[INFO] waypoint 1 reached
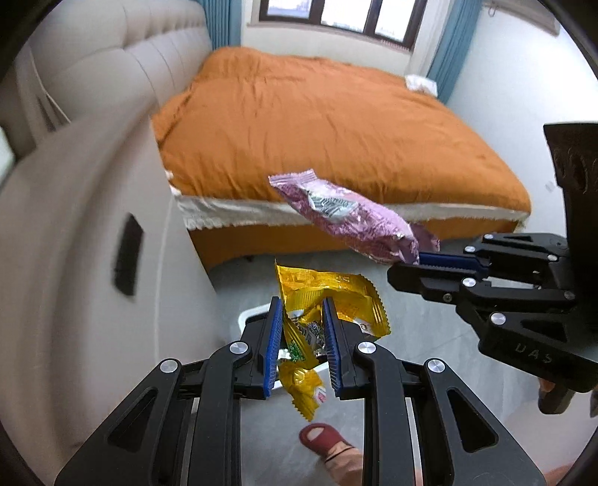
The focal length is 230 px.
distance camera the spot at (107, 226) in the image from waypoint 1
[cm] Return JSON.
{"result_cm": 12.7}

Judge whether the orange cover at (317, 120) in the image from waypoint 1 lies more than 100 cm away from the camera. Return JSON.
{"result": false}

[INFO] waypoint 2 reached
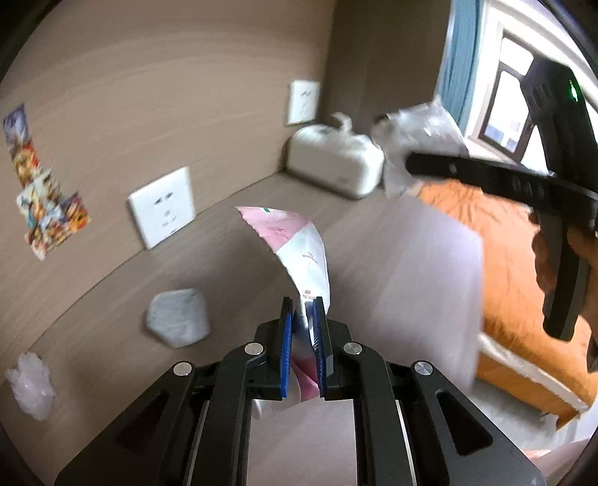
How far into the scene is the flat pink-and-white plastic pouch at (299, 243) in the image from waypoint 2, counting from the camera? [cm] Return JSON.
{"result_cm": 12.8}

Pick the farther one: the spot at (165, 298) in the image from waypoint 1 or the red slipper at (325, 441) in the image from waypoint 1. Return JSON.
{"result": "red slipper at (325, 441) in the image from waypoint 1"}

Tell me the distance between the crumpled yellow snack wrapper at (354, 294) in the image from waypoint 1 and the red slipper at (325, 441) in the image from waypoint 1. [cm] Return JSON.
{"result_cm": 77.2}

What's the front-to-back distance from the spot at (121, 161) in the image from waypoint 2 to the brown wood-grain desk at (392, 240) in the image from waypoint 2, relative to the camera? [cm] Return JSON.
{"result_cm": 15.0}

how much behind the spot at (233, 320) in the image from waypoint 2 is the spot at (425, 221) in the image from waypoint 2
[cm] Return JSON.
{"result_cm": 16.9}

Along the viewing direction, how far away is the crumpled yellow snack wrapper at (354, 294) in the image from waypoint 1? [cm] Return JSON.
{"result_cm": 12.9}

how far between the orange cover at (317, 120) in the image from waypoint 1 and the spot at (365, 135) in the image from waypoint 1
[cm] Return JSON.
{"result_cm": 17.4}

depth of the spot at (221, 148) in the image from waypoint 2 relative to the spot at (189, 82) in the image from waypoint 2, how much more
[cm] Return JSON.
{"result_cm": 10.3}

